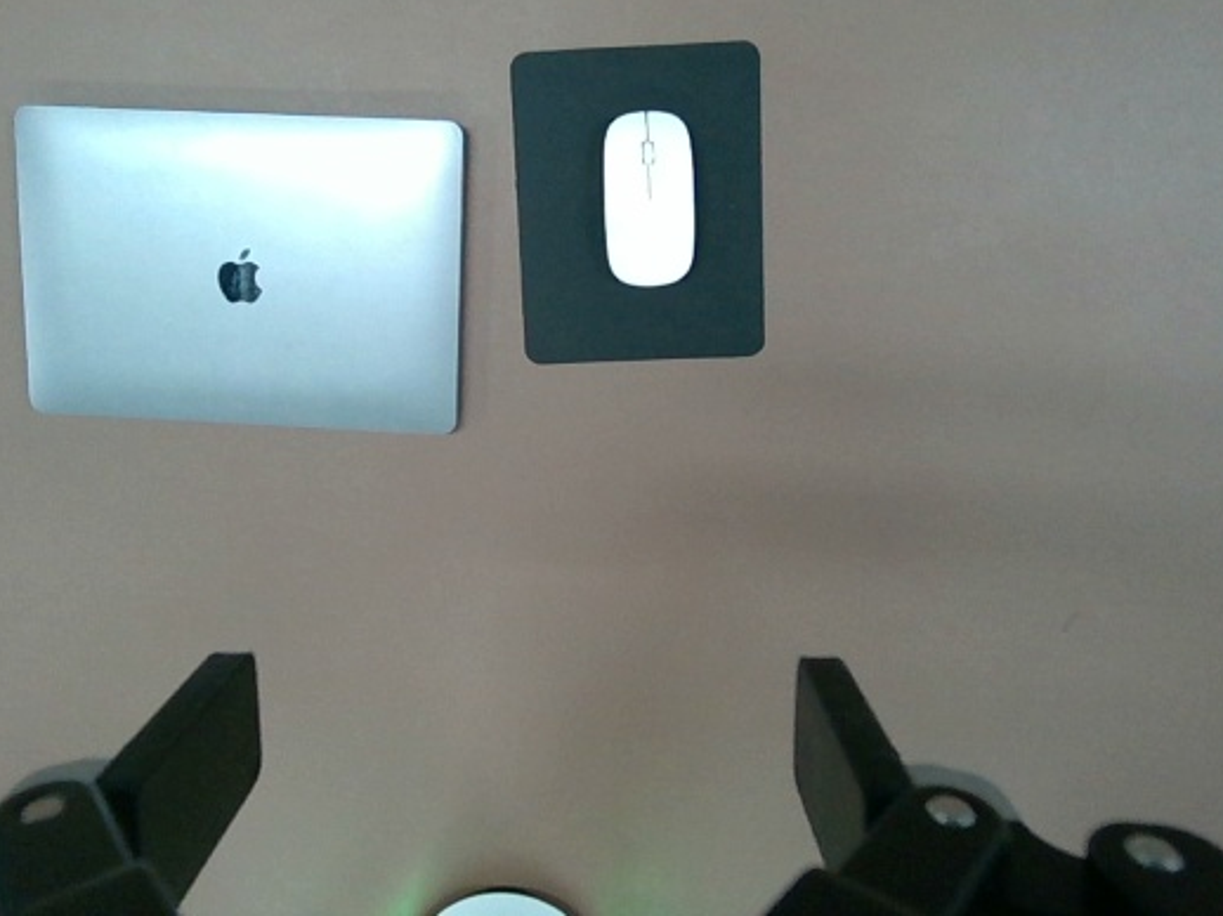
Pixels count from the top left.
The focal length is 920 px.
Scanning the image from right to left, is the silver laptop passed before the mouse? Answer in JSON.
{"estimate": "no"}
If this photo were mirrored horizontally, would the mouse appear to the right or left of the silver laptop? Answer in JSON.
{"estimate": "left"}
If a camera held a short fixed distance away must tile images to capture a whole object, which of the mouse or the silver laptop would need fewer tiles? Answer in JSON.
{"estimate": "the mouse"}
